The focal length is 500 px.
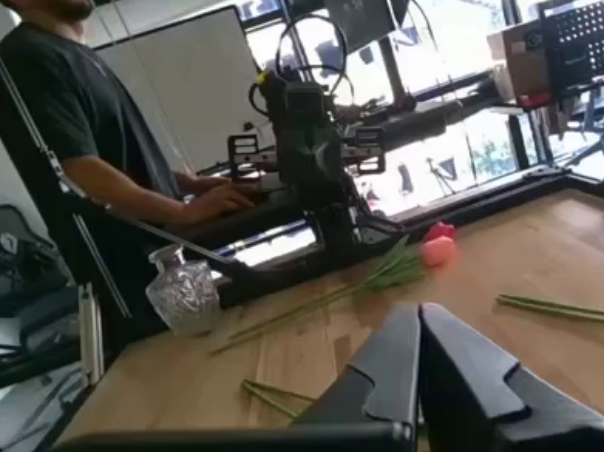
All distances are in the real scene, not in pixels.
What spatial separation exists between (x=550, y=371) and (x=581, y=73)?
2241 millimetres

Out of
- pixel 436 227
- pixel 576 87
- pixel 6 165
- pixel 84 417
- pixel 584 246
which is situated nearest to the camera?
pixel 584 246

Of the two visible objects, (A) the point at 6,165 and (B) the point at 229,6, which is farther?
(A) the point at 6,165

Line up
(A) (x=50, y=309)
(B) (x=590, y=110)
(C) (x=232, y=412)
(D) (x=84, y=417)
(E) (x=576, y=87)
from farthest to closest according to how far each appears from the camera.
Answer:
(B) (x=590, y=110) → (A) (x=50, y=309) → (E) (x=576, y=87) → (D) (x=84, y=417) → (C) (x=232, y=412)

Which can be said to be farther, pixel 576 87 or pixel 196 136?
pixel 196 136

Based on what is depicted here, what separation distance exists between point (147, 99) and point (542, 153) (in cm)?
271.7

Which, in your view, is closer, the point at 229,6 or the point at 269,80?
the point at 269,80

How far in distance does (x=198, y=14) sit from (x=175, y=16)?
50.0 cm

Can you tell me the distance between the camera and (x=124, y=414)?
0.577 metres

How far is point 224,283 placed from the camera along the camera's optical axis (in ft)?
2.555

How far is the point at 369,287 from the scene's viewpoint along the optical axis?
2.145 ft

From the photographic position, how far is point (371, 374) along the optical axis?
70mm

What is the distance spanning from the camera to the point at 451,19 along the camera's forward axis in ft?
12.044

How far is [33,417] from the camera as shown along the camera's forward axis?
2968 millimetres

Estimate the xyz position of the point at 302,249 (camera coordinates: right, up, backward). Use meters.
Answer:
(0.003, -0.038, -0.832)

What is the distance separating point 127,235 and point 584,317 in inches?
24.30

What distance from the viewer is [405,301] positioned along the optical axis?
57.8 cm

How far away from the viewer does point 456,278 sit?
585mm

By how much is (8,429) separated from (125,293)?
2.667 metres

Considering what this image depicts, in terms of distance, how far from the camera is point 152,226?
0.767 meters

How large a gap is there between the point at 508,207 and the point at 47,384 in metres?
3.376

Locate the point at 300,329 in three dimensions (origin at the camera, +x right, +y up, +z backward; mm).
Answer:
(0, -126, -615)

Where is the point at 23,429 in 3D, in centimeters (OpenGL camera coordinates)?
(-145.6, -108.6, -286.6)
